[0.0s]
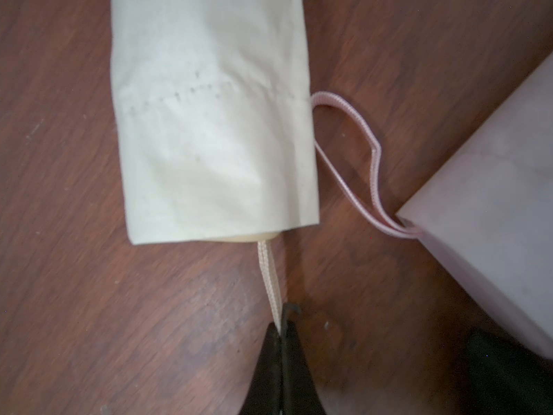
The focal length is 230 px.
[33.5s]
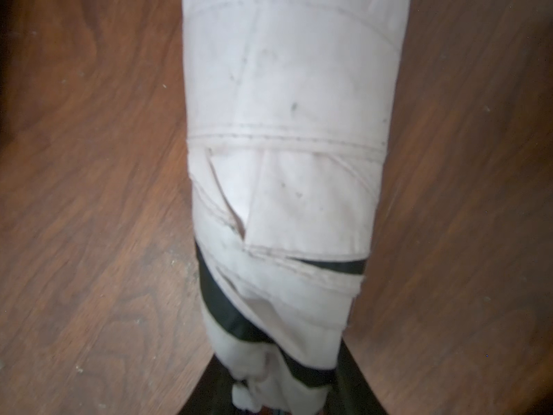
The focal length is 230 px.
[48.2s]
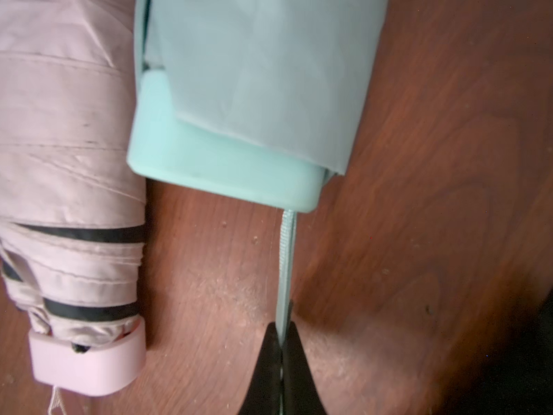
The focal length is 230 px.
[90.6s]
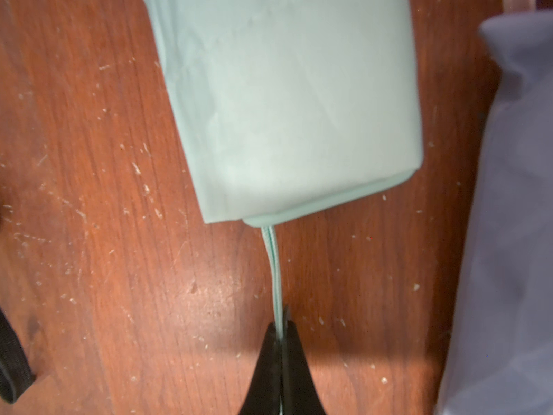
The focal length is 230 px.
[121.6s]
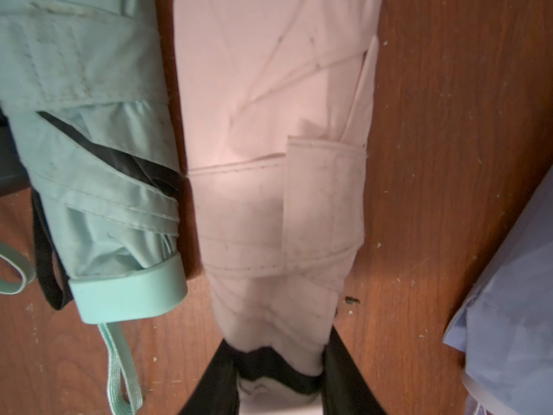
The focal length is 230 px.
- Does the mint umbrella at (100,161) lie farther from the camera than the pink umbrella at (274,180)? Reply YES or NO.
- YES.
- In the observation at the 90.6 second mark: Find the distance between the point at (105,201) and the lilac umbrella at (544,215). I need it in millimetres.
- Taking depth into account, the point at (105,201) and the lilac umbrella at (544,215) are 145 millimeters apart.
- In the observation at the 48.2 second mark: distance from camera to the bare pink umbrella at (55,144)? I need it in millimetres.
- Along the camera's viewing axis, the bare pink umbrella at (55,144) is 85 millimeters out.
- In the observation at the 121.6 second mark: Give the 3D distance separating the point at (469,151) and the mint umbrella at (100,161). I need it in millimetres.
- The distance of the point at (469,151) from the mint umbrella at (100,161) is about 177 millimeters.
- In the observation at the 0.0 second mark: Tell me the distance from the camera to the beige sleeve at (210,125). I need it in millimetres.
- The camera sees the beige sleeve at (210,125) at a depth of 63 millimeters.
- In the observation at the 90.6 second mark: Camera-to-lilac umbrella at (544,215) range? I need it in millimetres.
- Relative to the camera, the lilac umbrella at (544,215) sits at a depth of 55 millimeters.
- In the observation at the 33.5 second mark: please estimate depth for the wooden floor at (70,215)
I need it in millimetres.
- Measured from the camera, the wooden floor at (70,215) is 113 millimeters away.
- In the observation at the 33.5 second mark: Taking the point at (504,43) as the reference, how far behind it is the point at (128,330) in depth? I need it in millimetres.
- Behind the point at (504,43), at a greater camera distance, sits the point at (128,330), by 34 millimeters.
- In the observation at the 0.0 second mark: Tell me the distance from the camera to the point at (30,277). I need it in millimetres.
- Measured from the camera, the point at (30,277) is 122 millimeters away.
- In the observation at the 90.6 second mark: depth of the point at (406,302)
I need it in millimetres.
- The distance between the lens and the point at (406,302) is 92 millimeters.
